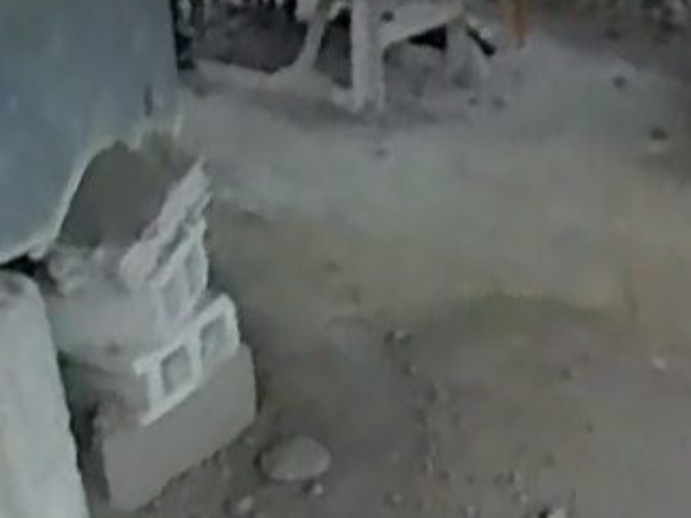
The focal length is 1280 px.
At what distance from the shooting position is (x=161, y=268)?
2.07m

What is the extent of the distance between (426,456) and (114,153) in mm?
780

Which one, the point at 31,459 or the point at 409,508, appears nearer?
the point at 31,459

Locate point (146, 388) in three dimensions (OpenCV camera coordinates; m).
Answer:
(-0.324, 0.212, 2.122)

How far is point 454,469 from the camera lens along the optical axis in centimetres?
228.8

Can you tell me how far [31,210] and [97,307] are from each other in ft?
0.73

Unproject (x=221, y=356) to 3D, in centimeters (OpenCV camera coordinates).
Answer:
(-21.8, 17.2, 228.3)

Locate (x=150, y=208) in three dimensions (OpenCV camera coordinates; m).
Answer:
(-0.308, -0.078, 2.082)

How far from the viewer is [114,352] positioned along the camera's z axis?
207.2cm

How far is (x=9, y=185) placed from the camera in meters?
1.85

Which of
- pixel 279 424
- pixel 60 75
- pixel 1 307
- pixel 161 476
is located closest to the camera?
pixel 1 307

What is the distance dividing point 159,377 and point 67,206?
1.162 feet

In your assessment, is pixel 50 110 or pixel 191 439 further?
pixel 191 439

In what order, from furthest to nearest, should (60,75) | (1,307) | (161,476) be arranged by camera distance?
1. (161,476)
2. (60,75)
3. (1,307)

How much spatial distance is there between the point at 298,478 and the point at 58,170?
708 millimetres

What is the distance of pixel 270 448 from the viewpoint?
2.34 metres

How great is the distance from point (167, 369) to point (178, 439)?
135 mm

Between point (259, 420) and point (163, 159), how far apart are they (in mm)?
542

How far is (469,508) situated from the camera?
2.15m

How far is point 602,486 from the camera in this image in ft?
7.13

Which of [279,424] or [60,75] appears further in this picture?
[279,424]

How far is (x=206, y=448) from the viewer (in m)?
2.27

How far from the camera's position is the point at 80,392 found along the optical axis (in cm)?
203.7
